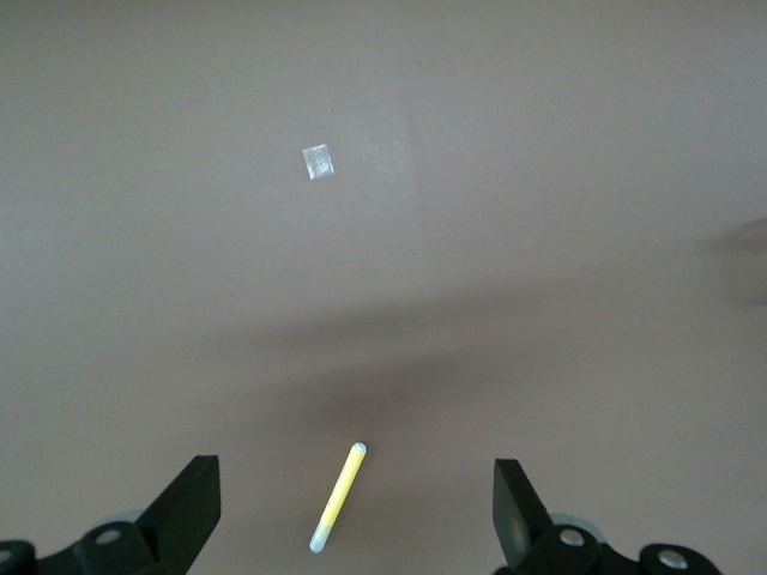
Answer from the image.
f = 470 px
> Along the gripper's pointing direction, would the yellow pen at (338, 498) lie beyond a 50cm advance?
No.
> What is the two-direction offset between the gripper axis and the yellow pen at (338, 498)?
Shift 4.3cm left and 18.8cm down.
